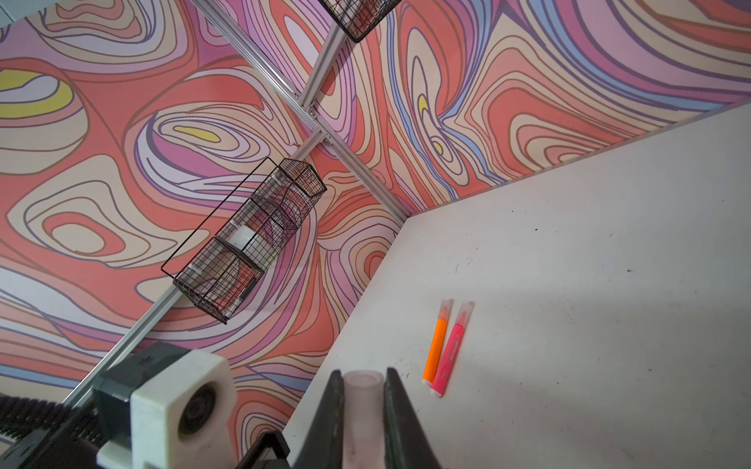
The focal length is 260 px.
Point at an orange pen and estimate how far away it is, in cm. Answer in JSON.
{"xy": [435, 349], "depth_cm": 40.5}
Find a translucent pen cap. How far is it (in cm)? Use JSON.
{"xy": [363, 391], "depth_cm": 8.1}
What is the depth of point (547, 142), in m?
0.495
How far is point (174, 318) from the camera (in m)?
0.592
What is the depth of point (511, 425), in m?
0.275
